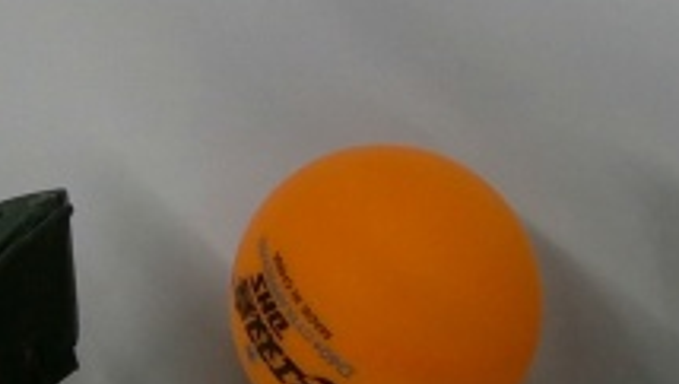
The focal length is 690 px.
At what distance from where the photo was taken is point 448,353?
7.7cm

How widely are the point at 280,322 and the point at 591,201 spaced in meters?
0.064

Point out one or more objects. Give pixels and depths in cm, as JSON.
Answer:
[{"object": "orange ping-pong ball", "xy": [388, 299], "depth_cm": 7.5}]

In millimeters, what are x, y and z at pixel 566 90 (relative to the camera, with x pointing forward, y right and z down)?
(123, 40, -18)

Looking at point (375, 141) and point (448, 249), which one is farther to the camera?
point (375, 141)

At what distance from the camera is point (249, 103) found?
0.398 feet

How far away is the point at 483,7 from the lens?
12.9 cm

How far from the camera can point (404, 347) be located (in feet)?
0.246

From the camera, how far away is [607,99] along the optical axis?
123mm

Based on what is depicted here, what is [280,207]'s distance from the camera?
8.3 cm

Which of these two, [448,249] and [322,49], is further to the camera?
[322,49]

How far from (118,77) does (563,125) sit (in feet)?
0.260

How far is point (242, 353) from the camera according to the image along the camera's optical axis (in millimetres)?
84

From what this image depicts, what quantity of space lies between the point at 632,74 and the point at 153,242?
0.089 m

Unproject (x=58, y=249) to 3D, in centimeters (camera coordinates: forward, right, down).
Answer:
(8.0, -3.3, 0.7)

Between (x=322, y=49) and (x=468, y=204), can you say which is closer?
(x=468, y=204)

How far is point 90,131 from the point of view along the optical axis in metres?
0.119

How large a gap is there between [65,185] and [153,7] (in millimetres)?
38
